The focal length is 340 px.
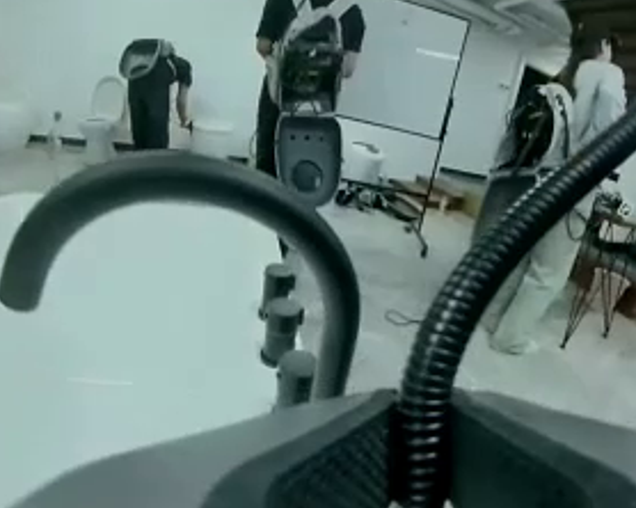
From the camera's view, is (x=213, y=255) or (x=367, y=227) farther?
(x=367, y=227)

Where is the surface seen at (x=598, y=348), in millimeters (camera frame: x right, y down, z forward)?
(1428, 549, 1400)

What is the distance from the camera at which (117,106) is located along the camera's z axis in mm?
3008

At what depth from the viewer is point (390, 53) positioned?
77.56 inches

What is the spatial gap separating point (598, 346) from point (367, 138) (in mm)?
3320

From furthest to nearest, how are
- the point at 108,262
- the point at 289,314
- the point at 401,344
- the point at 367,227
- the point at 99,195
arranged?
1. the point at 367,227
2. the point at 401,344
3. the point at 108,262
4. the point at 289,314
5. the point at 99,195

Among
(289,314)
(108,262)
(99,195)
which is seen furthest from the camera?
(108,262)

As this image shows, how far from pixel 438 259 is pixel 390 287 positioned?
637 mm

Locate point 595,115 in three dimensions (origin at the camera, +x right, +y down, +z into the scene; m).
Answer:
(0.952, -0.490, 0.887)

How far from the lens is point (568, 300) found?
1.886m

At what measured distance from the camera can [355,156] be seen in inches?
142.93

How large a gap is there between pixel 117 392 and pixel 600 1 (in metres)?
4.348

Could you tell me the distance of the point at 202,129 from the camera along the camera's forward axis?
3.008 metres

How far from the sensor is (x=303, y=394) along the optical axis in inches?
12.93

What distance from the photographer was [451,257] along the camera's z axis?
2.345m

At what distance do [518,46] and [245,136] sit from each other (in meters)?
3.703

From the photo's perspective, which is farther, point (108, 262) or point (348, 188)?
point (348, 188)

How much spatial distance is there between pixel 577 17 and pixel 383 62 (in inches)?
99.92

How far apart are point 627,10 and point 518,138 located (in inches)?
115.62

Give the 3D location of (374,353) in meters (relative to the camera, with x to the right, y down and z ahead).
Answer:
(0.202, 0.384, 1.298)

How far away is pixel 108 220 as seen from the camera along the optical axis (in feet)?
2.813

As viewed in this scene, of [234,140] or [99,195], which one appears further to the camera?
[234,140]

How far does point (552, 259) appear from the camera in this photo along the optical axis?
114.1 cm
